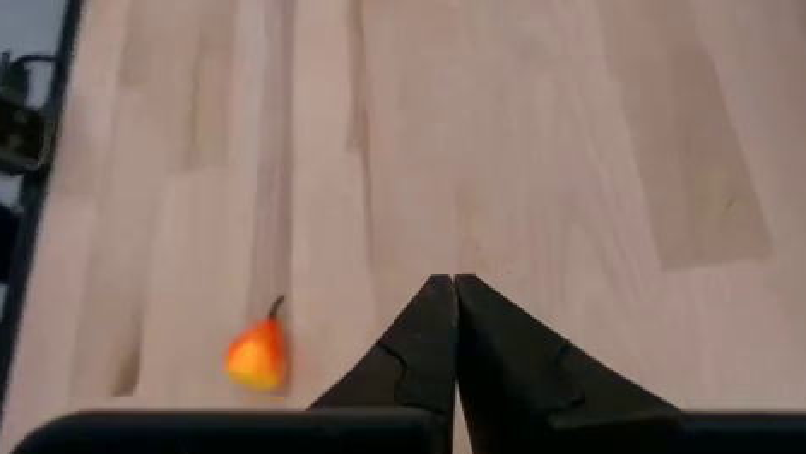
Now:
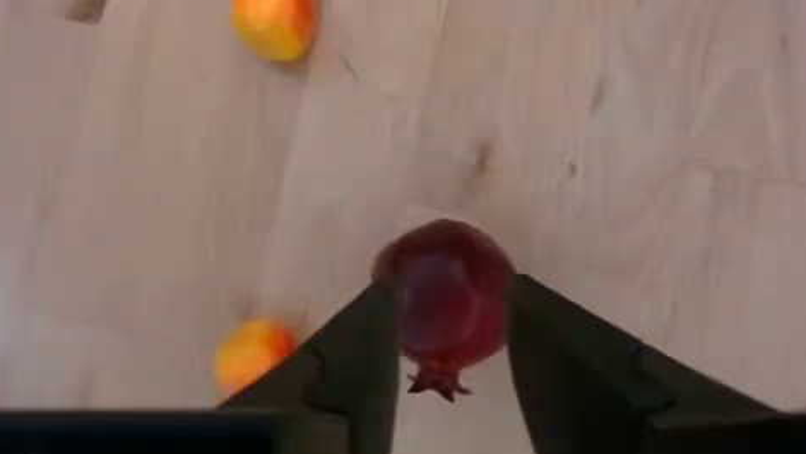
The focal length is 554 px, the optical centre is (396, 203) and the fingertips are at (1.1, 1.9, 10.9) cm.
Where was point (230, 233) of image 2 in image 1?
out of view
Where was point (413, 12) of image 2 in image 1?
[354, 326]
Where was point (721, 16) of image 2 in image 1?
[563, 265]
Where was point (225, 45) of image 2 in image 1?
[227, 391]
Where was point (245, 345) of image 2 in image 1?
out of view
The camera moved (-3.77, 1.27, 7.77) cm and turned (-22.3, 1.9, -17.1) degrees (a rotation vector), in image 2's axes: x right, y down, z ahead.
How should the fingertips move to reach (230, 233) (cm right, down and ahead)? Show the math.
Match in image 1: out of view, so can't triangulate
Depth ≈ 21.4 cm
Right of the camera = (x - centre x) * depth / focal length = (230 - 396) * 21.4 / 554 = -6.4 cm
Down from the camera = (y - centre y) * depth / focal length = (233 - 203) * 21.4 / 554 = 1.2 cm
Offset = (right, down, depth) - fingertips = (-6.4, 1.2, 21.4) - (1.1, 1.9, 10.9) = (-7.5, -0.7, 10.5) cm
Would closing now pinch that exact spot? no
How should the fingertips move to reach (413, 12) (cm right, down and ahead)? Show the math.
Match in image 1: (354, 326)
Lens distortion: small
Without the rotation = (354, 326) rotated by (22.3, -1.9, 17.1) degrees = (334, 90)
Shift in x = 334 - 413 = -79 px
Pixels from centre = 334 - 396 = -62 px
Depth = (focal length * move right - pixels from centre * move ahead) / shift = (554 * (-3.77) - (-62) * 7.77) / (-79) = (-2088.58 - (-481.74)) / (-79) = -1606.84 / (-79) = 20.3 cm
Right of the camera = (x - centre x) * depth / focal length = (413 - 396) * 20.3 / 554 = 0.6 cm
Down from the camera = (y - centre y) * depth / focal length = (12 - 203) * 20.3 / 554 = -7.0 cm
Offset = (right, down, depth) - fingertips = (0.6, -7.0, 20.3) - (1.1, 1.9, 10.9) = (-0.5, -8.9, 9.4) cm
Would closing now pinch that exact spot? no
